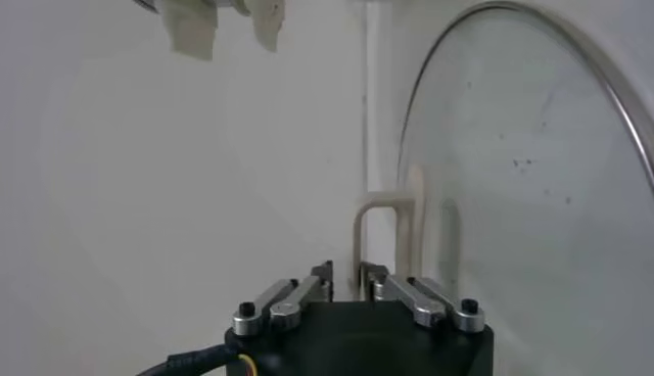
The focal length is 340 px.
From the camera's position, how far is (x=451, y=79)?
0.218 meters

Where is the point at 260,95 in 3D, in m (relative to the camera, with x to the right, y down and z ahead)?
(-0.122, -0.166, 0.583)

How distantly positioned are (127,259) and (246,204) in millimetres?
255

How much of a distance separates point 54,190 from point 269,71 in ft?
1.448

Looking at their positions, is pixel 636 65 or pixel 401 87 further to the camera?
pixel 401 87

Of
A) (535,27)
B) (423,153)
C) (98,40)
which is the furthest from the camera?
(98,40)

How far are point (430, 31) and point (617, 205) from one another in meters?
0.204

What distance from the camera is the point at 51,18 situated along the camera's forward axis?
0.536 meters

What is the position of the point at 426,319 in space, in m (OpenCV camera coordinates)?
(0.044, 0.058, 0.151)

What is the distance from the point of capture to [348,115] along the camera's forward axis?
1.948 ft

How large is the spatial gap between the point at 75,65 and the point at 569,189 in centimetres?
70.2

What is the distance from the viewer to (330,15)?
0.558 metres

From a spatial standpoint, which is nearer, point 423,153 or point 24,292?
point 423,153

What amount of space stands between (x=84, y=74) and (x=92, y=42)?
0.054m

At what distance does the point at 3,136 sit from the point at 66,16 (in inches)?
9.12

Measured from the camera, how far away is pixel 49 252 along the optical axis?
620 mm

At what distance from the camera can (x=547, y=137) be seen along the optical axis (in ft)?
0.434

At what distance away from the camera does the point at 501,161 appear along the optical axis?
165mm

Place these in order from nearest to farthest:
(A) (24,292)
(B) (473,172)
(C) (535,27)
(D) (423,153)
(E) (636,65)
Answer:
(E) (636,65) < (C) (535,27) < (B) (473,172) < (D) (423,153) < (A) (24,292)

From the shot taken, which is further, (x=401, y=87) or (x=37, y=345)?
(x=37, y=345)

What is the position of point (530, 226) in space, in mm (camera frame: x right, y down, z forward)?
(87, 15, 144)

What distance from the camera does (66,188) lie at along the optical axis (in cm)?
59.8

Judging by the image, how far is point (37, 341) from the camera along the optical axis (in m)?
0.661
